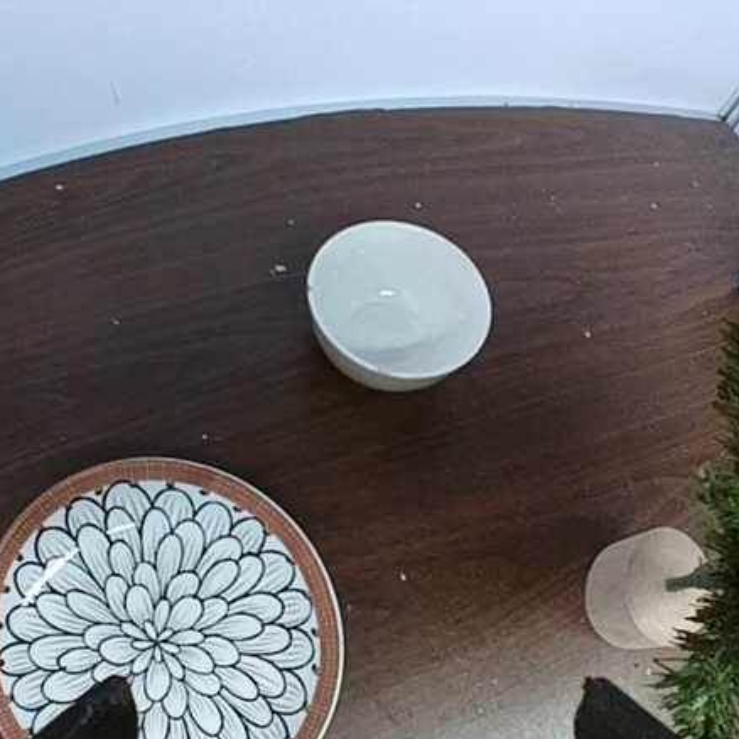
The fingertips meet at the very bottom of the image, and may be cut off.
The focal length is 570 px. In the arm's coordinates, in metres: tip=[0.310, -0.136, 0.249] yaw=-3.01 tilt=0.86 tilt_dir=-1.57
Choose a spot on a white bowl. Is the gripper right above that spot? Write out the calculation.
White bowl: pixel (397, 304)
Going straight down, the gripper lands at: (298, 681)
Offset right in the image ≈ 0.060 m
Offset up in the image ≈ 0.248 m
Image right, in the arm's axes = (cos(yaw), sin(yaw)) = (cos(-3.01), sin(-3.01)) = (-0.991, -0.131)
Image up, in the arm's axes = (-sin(yaw), cos(yaw)) = (0.131, -0.991)
Move = offset right × image right + offset up × image up = 0.060 × (-0.991, -0.131) + 0.248 × (0.131, -0.991) = (-0.027, -0.254) m
New position = tip + move = (0.310, -0.136) + (-0.027, -0.254) = (0.283, -0.390) m
Distance to move = √((-0.027)² + (-0.254)²) = 0.255 m
Lined up (within 0.02 m)? 0.255 ≥ 0.02, so no
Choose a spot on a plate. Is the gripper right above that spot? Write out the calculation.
Plate: pixel (152, 626)
Going straight down, the gripper lands at: (298, 681)
Offset right in the image ≈ -0.083 m
Offset up in the image ≈ 0.026 m
Image right, in the arm's axes = (cos(yaw), sin(yaw)) = (cos(-3.01), sin(-3.01)) = (-0.991, -0.131)
Image up, in the arm's axes = (-sin(yaw), cos(yaw)) = (0.131, -0.991)
Move = offset right × image right + offset up × image up = -0.083 × (-0.991, -0.131) + 0.026 × (0.131, -0.991) = (0.086, -0.015) m
New position = tip + move = (0.310, -0.136) + (0.086, -0.015) = (0.396, -0.151) m
Distance to move = √(0.086² + (-0.015)²) = 0.087 m
Lined up (within 0.02 m)? 0.087 ≥ 0.02, so no
